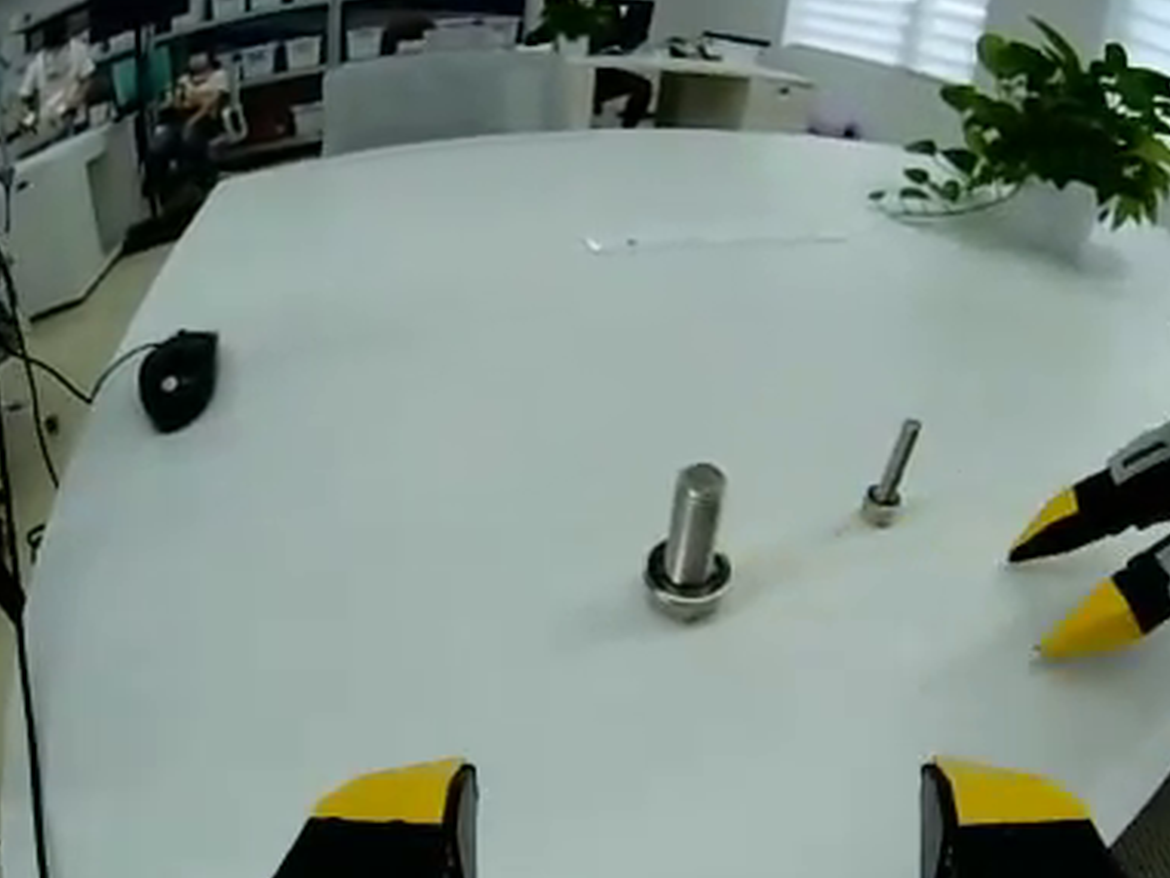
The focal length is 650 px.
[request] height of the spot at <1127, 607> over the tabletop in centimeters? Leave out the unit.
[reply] 5.3
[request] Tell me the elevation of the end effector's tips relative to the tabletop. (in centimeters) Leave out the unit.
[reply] 10.3
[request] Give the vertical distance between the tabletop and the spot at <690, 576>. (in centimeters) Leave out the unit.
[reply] 1.5
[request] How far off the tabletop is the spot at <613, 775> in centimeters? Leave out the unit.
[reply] 0.0
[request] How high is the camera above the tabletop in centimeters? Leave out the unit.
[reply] 22.2
